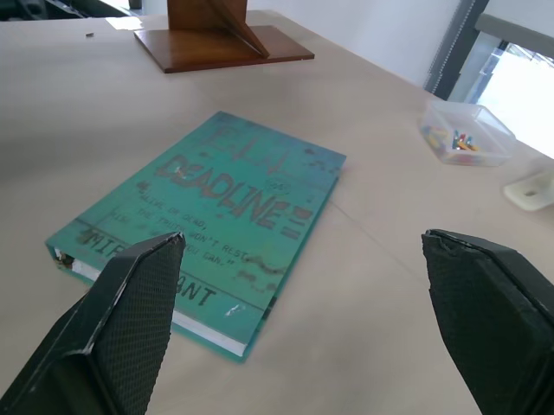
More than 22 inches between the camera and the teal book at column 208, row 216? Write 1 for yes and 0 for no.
0

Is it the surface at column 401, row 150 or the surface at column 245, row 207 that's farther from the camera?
The surface at column 401, row 150.

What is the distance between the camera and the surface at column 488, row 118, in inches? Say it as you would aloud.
Nineteen inches.

